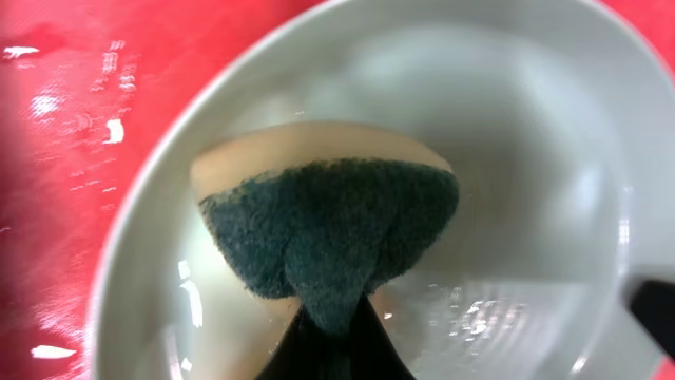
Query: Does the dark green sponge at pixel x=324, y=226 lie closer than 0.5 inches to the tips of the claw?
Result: no
